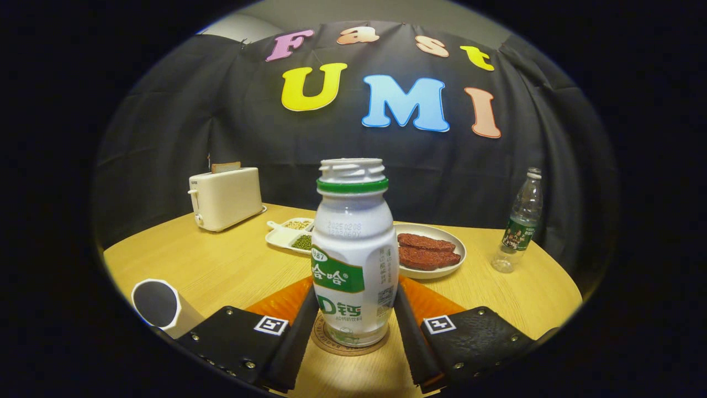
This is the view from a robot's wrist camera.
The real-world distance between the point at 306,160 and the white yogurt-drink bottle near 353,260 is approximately 80.7 centimetres.
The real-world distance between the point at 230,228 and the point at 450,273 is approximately 57.9 centimetres.
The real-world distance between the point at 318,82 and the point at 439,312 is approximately 101.8 centimetres.
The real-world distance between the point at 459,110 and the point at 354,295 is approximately 85.1 centimetres.
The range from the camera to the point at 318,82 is 68.8 centimetres.
